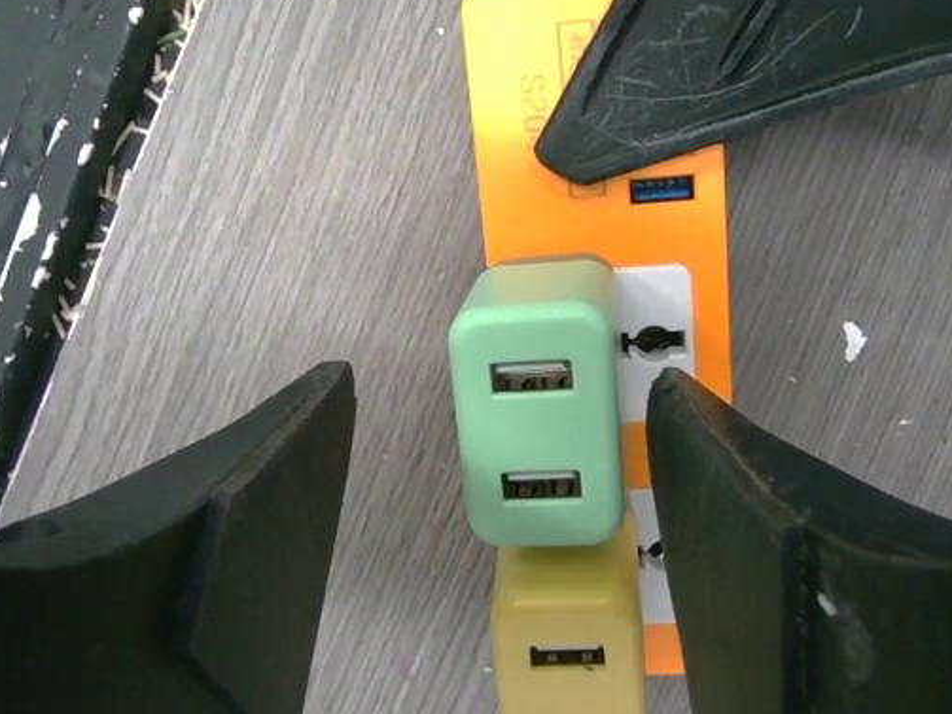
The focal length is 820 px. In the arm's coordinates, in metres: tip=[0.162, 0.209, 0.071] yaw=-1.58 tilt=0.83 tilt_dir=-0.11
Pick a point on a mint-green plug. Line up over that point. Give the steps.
Mint-green plug: at (536, 406)
Where the gripper would land: (493, 383)
Offset right in the picture ≈ 0.004 m
Offset up in the picture ≈ 0.001 m
Picture right, in the arm's axes = (cos(yaw), sin(yaw)) = (cos(-1.58), sin(-1.58)) = (-0.009, -1.000)
Picture up, in the arm's axes = (-sin(yaw), cos(yaw)) = (1.000, -0.009)
Move = offset right × picture right + offset up × picture up = 0.004 × (-0.009, -1.000) + 0.001 × (1.000, -0.009) = (0.001, -0.004) m
Target = tip + move = (0.162, 0.209) + (0.001, -0.004) = (0.163, 0.205) m
Length of the move = √(0.001² + (-0.004)²) = 0.004 m
Lined up before the move (within 0.02 m)? 0.004 < 0.02, so yes
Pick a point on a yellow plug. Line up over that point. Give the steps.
Yellow plug: at (570, 644)
Where the gripper would land: (493, 383)
Offset right in the picture ≈ 0.010 m
Offset up in the picture ≈ -0.040 m
Picture right, in the arm's axes = (cos(yaw), sin(yaw)) = (cos(-1.58), sin(-1.58)) = (-0.009, -1.000)
Picture up, in the arm's axes = (-sin(yaw), cos(yaw)) = (1.000, -0.009)
Move = offset right × picture right + offset up × picture up = 0.010 × (-0.009, -1.000) + (-0.040) × (1.000, -0.009) = (-0.040, -0.010) m
Target = tip + move = (0.162, 0.209) + (-0.040, -0.010) = (0.122, 0.199) m
Length of the move = √((-0.040)² + (-0.010)²) = 0.041 m
Lined up before the move (within 0.02 m)? 0.041 ≥ 0.02, so no
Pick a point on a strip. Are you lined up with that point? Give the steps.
Strip: at (525, 105)
Where the gripper would land: (493, 383)
Offset right in the picture ≈ 0.009 m
Offset up in the picture ≈ 0.054 m
Picture right, in the arm's axes = (cos(yaw), sin(yaw)) = (cos(-1.58), sin(-1.58)) = (-0.009, -1.000)
Picture up, in the arm's axes = (-sin(yaw), cos(yaw)) = (1.000, -0.009)
Move = offset right × picture right + offset up × picture up = 0.009 × (-0.009, -1.000) + 0.054 × (1.000, -0.009) = (0.054, -0.009) m
Target = tip + move = (0.162, 0.209) + (0.054, -0.009) = (0.216, 0.200) m
Length of the move = √(0.054² + (-0.009)²) = 0.055 m
Lined up (within 0.02 m)? 0.055 ≥ 0.02, so no
